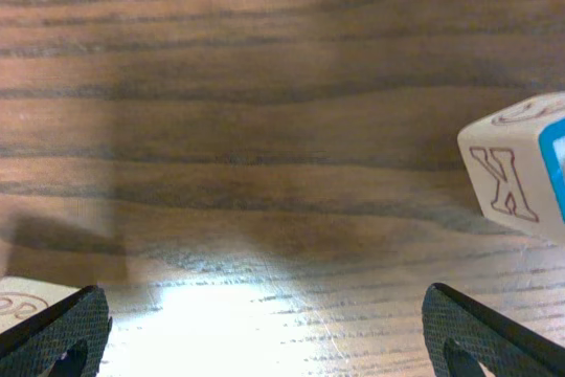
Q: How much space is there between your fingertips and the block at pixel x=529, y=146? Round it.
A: Roughly 3 in.
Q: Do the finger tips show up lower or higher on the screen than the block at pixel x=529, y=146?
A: Lower.
